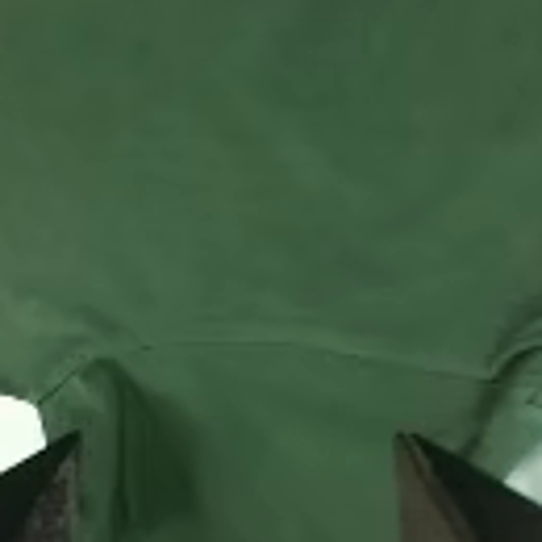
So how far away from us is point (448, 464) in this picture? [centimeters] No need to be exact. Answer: Around 18 centimeters.
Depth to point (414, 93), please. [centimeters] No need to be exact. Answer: Depth: 28 centimeters.
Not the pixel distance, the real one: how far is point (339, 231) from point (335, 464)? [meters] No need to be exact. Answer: Around 0.10 meters.
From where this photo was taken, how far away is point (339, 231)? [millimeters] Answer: It's 312 millimeters away.
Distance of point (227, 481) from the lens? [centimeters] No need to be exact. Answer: I'd say 40 centimeters.
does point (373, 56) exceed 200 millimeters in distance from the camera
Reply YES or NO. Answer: YES
